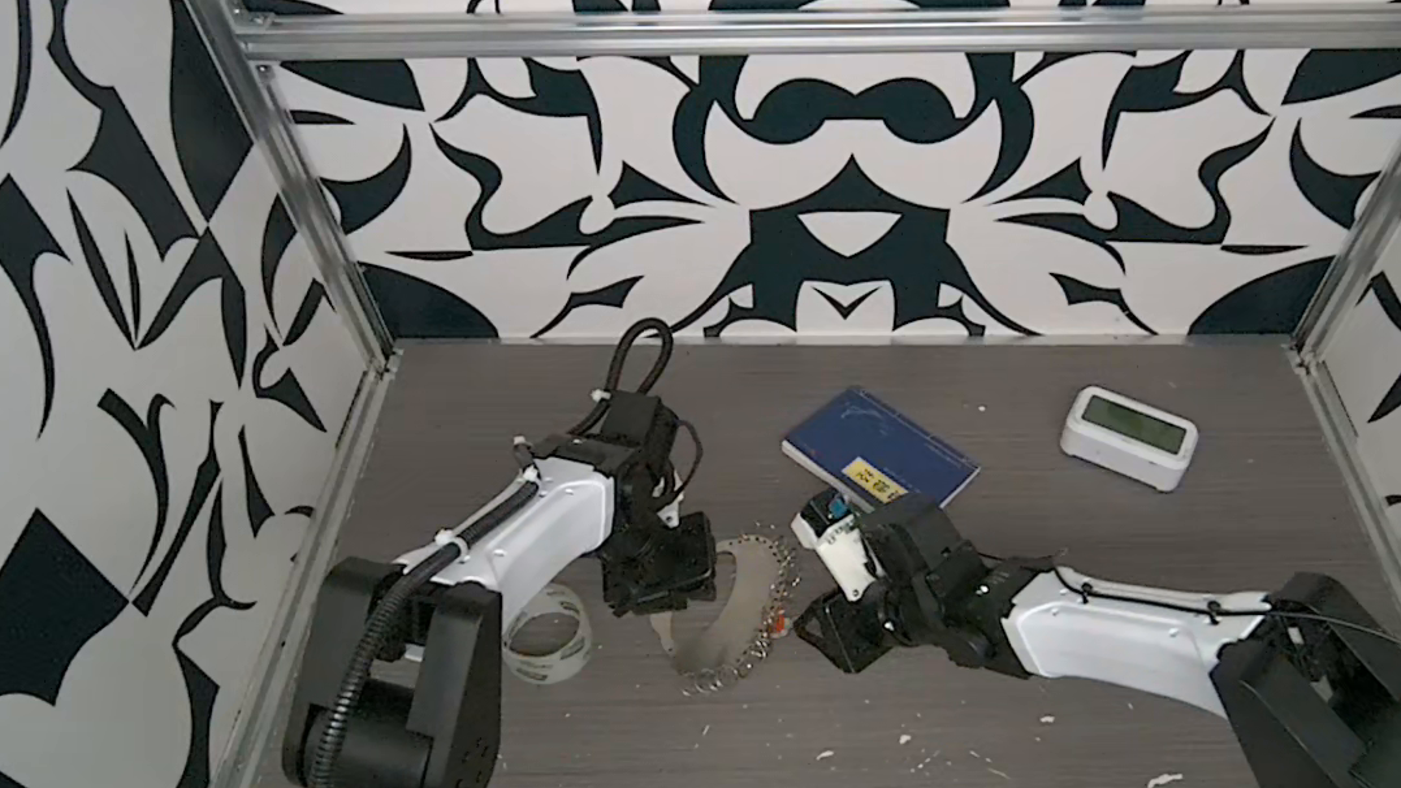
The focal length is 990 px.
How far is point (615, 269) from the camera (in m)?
1.19
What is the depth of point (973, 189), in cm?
111.3
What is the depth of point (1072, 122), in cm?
104.9
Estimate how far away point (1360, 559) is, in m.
1.06
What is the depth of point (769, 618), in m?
0.98
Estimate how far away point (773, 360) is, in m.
1.25
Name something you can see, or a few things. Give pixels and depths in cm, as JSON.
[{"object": "white digital clock", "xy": [1154, 446], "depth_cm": 107.2}]
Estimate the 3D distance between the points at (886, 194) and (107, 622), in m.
0.84
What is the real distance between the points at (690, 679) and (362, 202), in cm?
65.1
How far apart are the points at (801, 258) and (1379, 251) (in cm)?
66.5
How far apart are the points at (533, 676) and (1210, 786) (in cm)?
62.7
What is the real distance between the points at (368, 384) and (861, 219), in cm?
65.7
